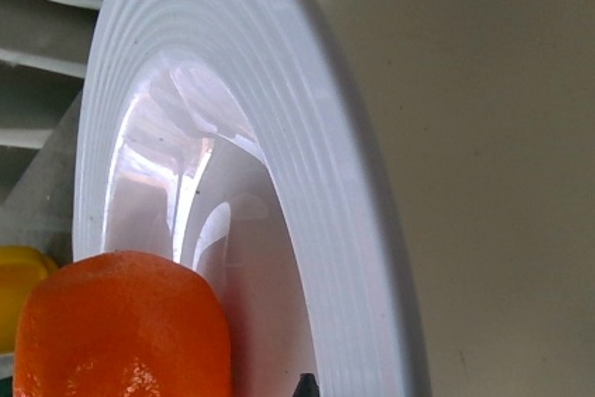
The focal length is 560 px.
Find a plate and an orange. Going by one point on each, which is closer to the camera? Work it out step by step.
Plate: pixel (228, 158), depth ≈ 15.8 cm
Orange: pixel (123, 385), depth ≈ 13.5 cm
Comparison: 13.5 < 15.8
Closer: orange
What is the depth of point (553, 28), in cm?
14.8
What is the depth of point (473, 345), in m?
0.163
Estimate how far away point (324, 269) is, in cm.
7.6
